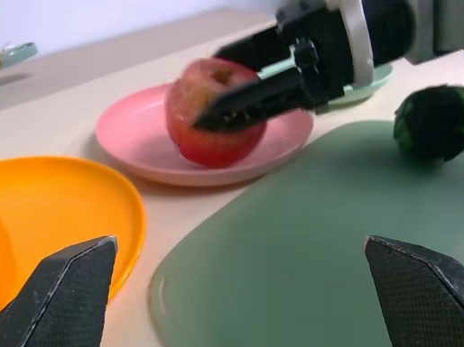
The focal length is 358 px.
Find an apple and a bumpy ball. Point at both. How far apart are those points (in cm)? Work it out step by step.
Apple: pixel (219, 148), depth ~ 25.8 cm
Bumpy ball: pixel (434, 121), depth ~ 25.5 cm
Difference in the image plane ~ 15.7 cm
Depth difference = 25.8 - 25.5 = 0.3 cm
Straight-line distance = sqrt(difference in the image plane**2 + depth difference**2) = sqrt(15.7**2 + 0.3**2) = 15.7 cm
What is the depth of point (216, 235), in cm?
23.5
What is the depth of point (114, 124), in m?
0.334
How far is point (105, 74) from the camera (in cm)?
51.3
